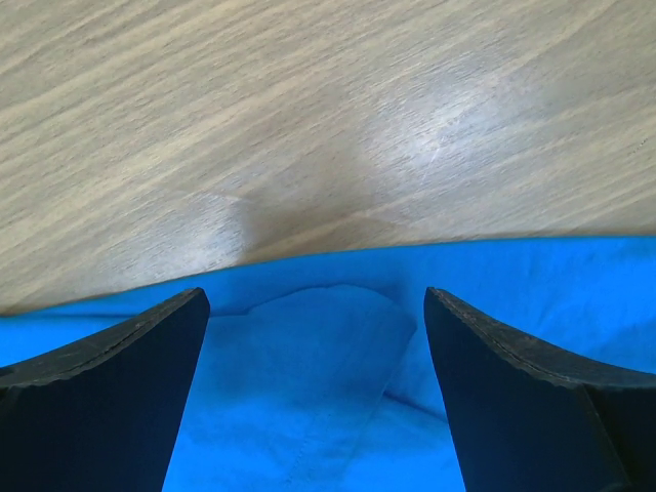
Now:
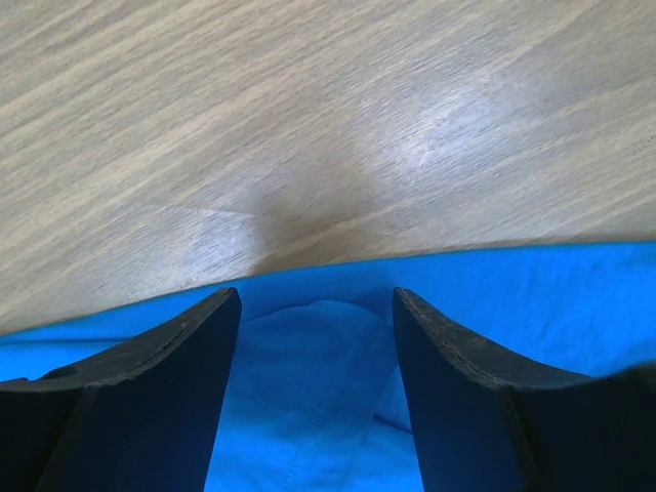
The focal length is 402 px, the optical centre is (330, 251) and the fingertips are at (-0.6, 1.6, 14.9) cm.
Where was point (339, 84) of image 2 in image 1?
[360, 83]
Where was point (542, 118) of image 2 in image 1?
[545, 120]
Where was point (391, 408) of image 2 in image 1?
[399, 384]
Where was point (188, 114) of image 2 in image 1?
[217, 106]
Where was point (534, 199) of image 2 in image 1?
[536, 194]
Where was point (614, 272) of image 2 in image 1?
[613, 262]
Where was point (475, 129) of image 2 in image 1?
[483, 128]
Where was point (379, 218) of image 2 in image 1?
[393, 209]
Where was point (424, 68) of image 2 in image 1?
[439, 70]
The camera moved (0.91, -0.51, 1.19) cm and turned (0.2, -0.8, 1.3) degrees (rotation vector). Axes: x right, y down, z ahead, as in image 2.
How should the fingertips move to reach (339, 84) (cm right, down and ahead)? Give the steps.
Match in image 1: (360, 83)
Lens distortion: small
Without the rotation = (360, 83) rotated by (-0.2, 0.8, -1.3) degrees = (362, 84)
Parallax in x = 362 − 339 = 23 px
Pixels from centre = 362 − 330 = 32 px
Depth = (focal length × move right − pixels from centre × move ahead) ÷ parallax = (402 × 0.91 − 32 × 1.19) ÷ 23 = (365.82 − 38.08) ÷ 23 = 327.74 ÷ 23 = 14.2 cm
Right of the camera = (x − centre x) × depth ÷ focal length = (339 − 330) × 14.2 ÷ 402 = 0.3 cm
Down from the camera = (y − centre y) × depth ÷ focal length = (84 − 251) × 14.2 ÷ 402 = -5.9 cm
Offset = (right, down, depth) − fingertips = (0.3, -5.9, 14.2) − (-0.6, 1.6, 14.9) = (0.9, -7.5, -0.7) cm
Is that point where the fingertips would close? no
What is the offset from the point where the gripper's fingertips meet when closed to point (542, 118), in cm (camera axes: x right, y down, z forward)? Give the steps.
Match in image 1: (545, 120)
Lens distortion: small
Without the rotation = (545, 120) rotated by (-0.2, 0.8, -1.3) degrees = (549, 116)
Parallax in x = 549 − 542 = 7 px, too small to triangulate
Depth by eye ≈ 15.2 cm
Right of the camera = (x − centre x) × depth ÷ focal length = (542 − 330) × 15.2 ÷ 402 = 8.0 cm
Down from the camera = (y − centre y) × depth ÷ focal length = (118 − 251) × 15.2 ÷ 402 = -5.0 cm
Offset = (right, down, depth) − fingertips = (8.0, -5.0, 15.2) − (-0.6, 1.6, 14.9) = (8.6, -6.6, 0.3) cm
Is that point where the fingertips would close? no
